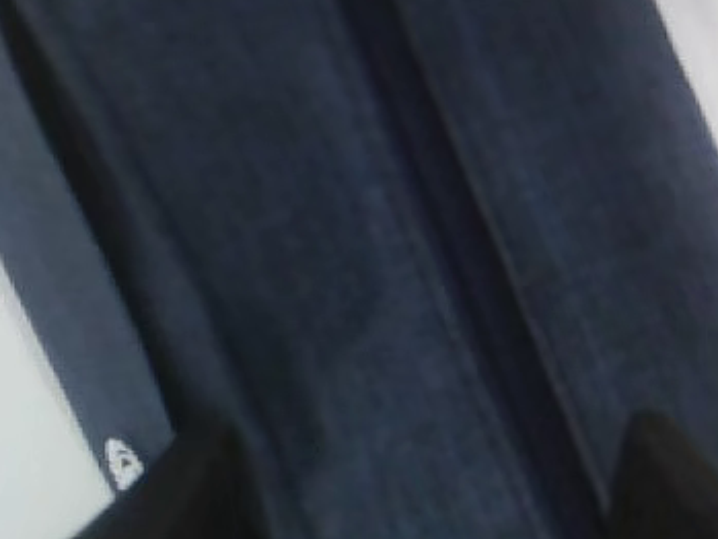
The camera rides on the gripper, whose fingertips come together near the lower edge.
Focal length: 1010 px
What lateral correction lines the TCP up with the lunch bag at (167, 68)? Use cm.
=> 3.5 cm to the left.
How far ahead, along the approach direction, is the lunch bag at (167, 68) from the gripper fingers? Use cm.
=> About 3.2 cm.
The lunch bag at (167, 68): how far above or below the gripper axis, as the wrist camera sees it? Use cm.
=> 4.7 cm up.
